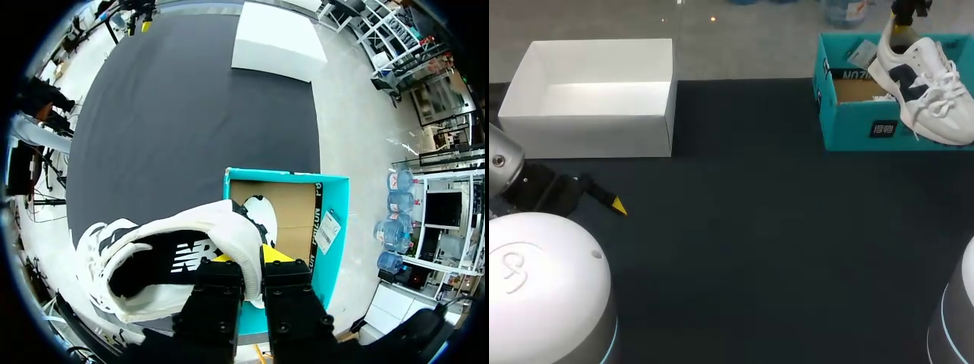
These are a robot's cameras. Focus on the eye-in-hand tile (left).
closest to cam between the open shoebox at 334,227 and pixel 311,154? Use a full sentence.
From the camera's viewpoint, the closer of the open shoebox at 334,227 and pixel 311,154 is the open shoebox at 334,227.
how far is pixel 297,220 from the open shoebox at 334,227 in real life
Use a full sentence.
The estimated distance from pixel 297,220 to the open shoebox at 334,227 is 12.3 centimeters.
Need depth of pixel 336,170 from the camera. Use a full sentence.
Pixel 336,170 lies at roughly 142.2 centimeters from the camera.
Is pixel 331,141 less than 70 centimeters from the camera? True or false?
false
